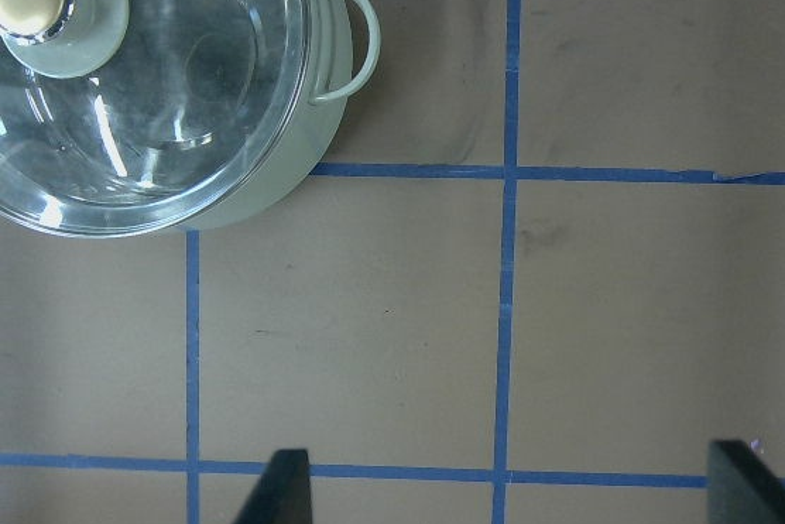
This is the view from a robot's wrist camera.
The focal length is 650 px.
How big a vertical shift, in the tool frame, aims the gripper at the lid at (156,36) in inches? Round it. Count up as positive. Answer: 6
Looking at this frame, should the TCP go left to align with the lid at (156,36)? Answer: Yes.
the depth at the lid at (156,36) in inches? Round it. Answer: 15
